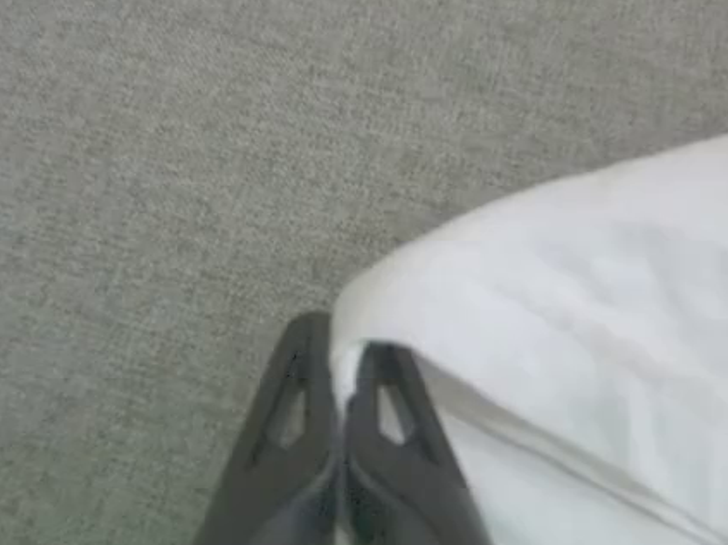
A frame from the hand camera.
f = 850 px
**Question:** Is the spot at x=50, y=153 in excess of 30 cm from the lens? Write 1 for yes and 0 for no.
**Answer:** 0

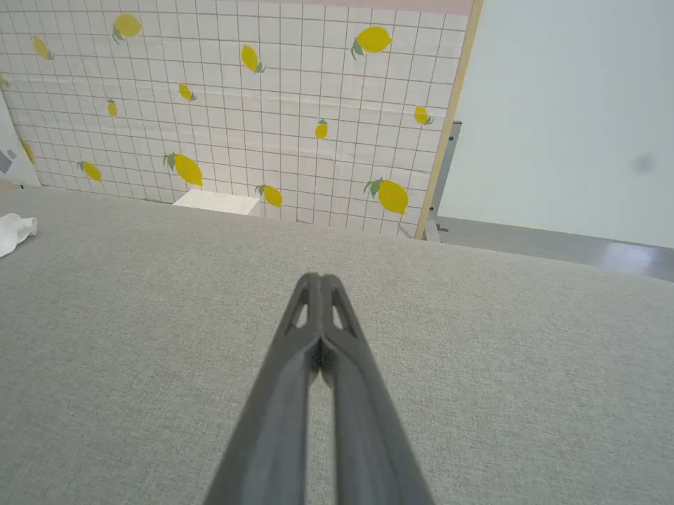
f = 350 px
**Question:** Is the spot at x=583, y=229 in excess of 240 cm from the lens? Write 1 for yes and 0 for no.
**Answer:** 0

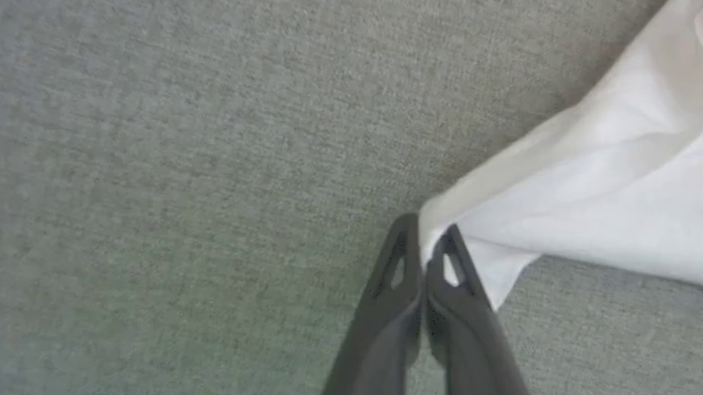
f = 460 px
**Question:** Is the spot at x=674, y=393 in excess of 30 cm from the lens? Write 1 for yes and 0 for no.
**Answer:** 0

